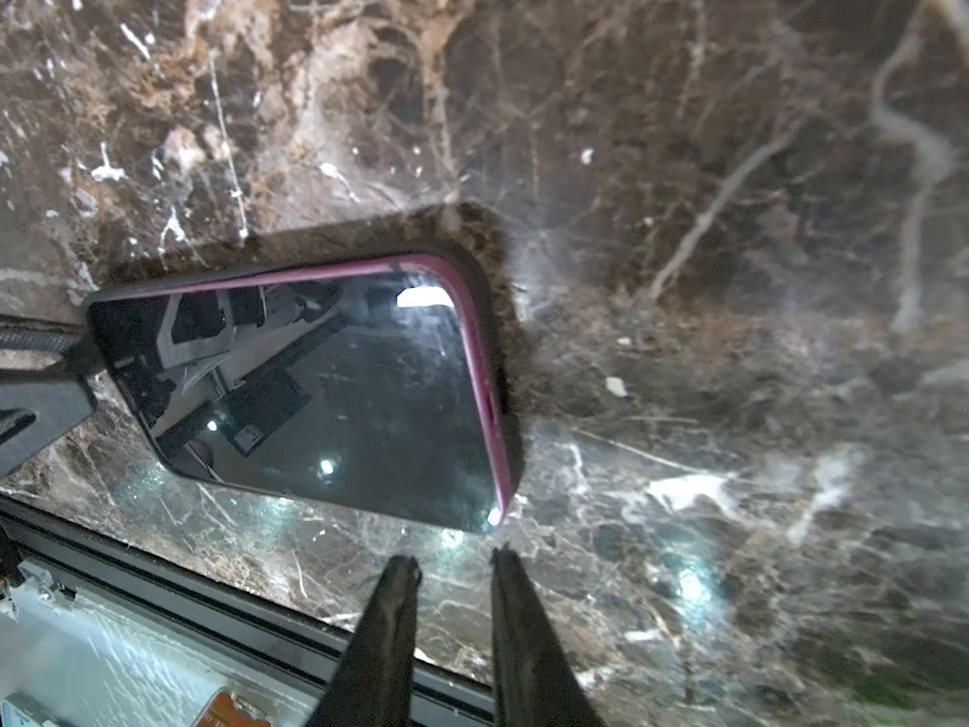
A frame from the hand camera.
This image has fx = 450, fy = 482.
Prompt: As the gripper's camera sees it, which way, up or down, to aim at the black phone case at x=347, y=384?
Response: Up

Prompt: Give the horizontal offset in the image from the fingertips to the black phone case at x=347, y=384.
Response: Left by 1.1 in

